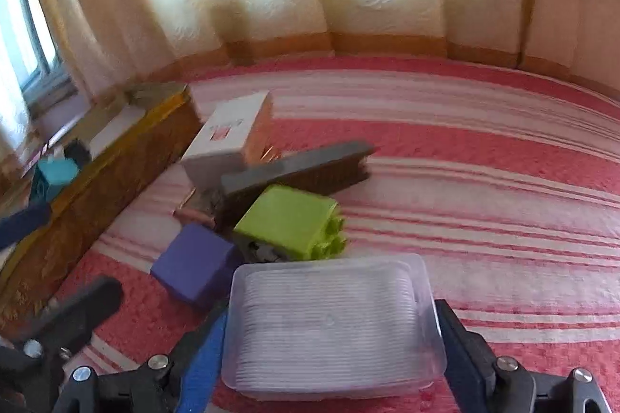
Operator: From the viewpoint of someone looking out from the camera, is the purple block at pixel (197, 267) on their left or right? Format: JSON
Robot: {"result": "left"}
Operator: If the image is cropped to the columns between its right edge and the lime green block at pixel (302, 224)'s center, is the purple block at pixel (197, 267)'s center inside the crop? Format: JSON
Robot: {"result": "no"}
